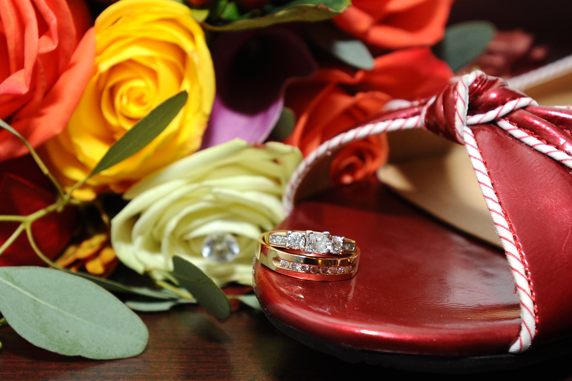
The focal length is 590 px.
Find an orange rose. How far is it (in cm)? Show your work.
Position in the image: (359, 105)
Edge pixels: (293, 145), (437, 59)
Size in pixels = √((437 - 293)² + (145 - 59)²) = 168 px
True size ≈ 5.2 cm
Depth = focal length · true size / size in pixels = 590 · 5.2 / 168 = 18.3 cm
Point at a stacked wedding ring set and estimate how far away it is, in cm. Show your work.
Position in the image: (309, 254)
Edge pixels: (257, 247), (358, 261)
Size in pixels = √((358 - 257)² + (261 - 247)²) = 102 px
True size ≈ 2.1 cm
Depth = focal length · true size / size in pixels = 590 · 2.1 / 102 = 12.1 cm
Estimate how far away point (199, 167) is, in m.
0.143
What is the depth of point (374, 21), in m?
0.175
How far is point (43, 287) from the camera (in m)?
0.124
